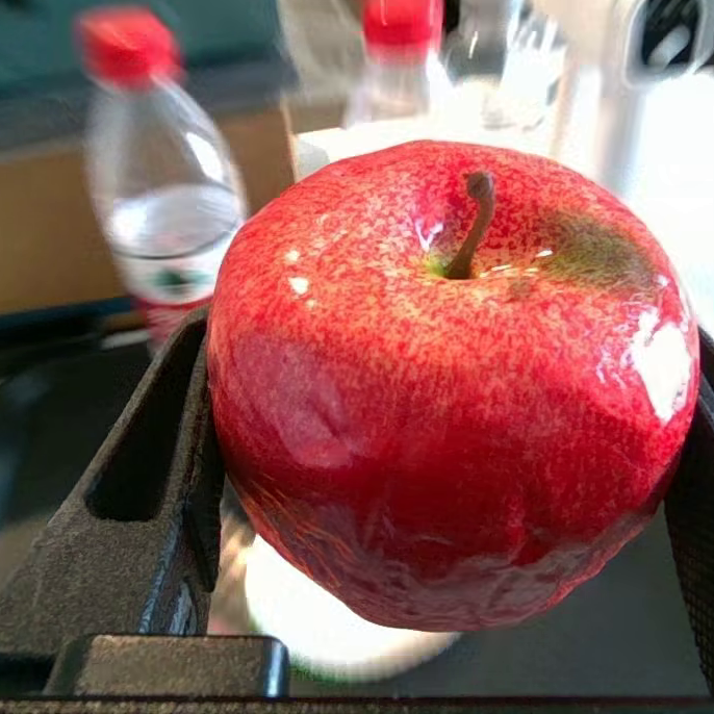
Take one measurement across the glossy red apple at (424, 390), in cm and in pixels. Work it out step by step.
True size ≈ 6.0 cm
Opposite edges: (222, 442), (695, 323)
Size in pixels = sqrt((695 - 222)^2 + (442 - 323)^2) = 488 px
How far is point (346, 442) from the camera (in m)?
0.072
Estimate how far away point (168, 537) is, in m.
0.070
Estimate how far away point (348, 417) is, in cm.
7.1
